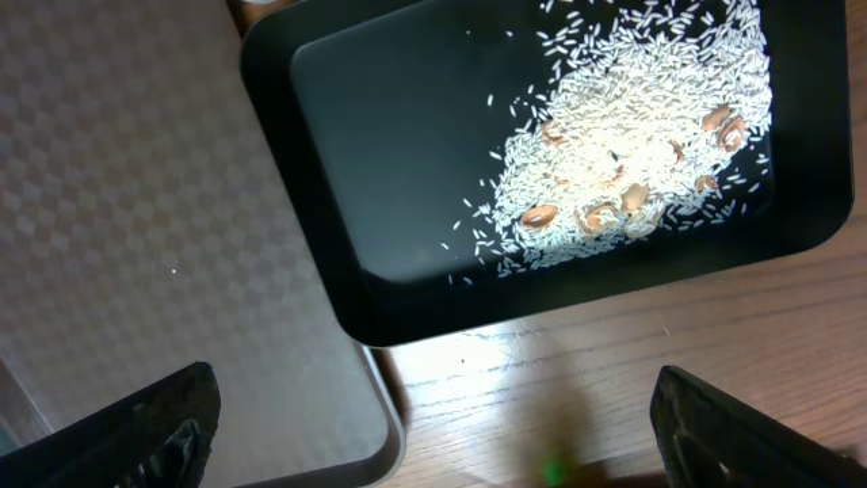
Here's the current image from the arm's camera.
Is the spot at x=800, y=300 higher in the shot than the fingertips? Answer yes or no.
Yes.
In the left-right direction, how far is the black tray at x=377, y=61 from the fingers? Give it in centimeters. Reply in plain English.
The lateral offset of the black tray at x=377, y=61 from the gripper fingertips is 3.1 centimeters left.
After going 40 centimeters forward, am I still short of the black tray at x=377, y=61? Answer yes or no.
No
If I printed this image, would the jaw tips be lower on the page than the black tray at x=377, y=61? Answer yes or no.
Yes.
